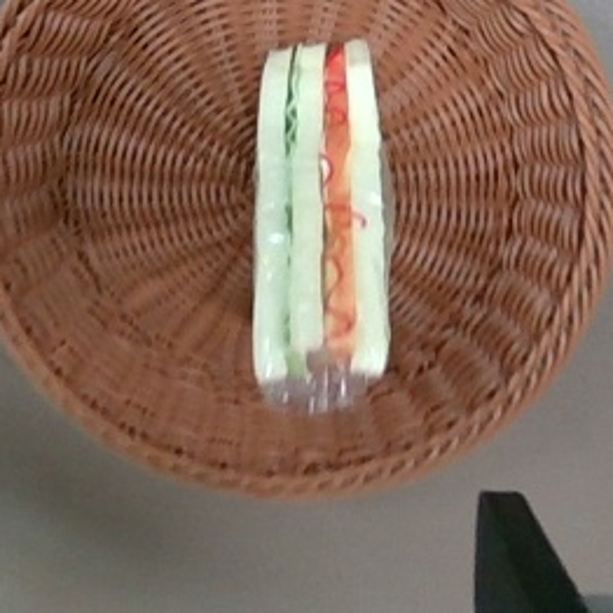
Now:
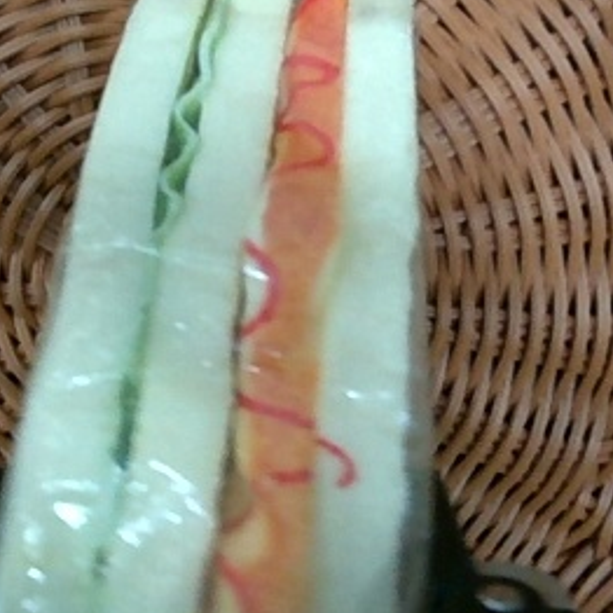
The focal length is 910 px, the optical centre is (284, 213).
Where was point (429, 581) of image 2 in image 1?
on the gripper
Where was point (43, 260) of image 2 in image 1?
[231, 185]
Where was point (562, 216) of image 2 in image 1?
[452, 123]
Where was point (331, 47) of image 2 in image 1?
[340, 77]
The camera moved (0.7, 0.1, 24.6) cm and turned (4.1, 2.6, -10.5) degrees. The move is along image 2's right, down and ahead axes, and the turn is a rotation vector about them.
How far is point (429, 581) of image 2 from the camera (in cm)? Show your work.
Same point in image 1: it moves with the camera, so can't triangulate
Depth by eye ~ 12.0 cm
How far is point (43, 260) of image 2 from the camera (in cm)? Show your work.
Same point in image 1: (231, 185)
Lens distortion: small
Corrected for the turn = (231, 185) rotated by (-4.1, -2.6, 10.5) degrees = (190, 237)
Parallax in x = 190 - 43 = 147 px
Pixels from centre = 190 - 284 = -94 px
Depth = (focal length * move right - pixels from centre * move ahead) / parallax = (910 * 0.7 - (-94) * 24.6) / 147 = (637 - (-2312.4)) / 147 = 2949.4 / 147 = 20.1 cm
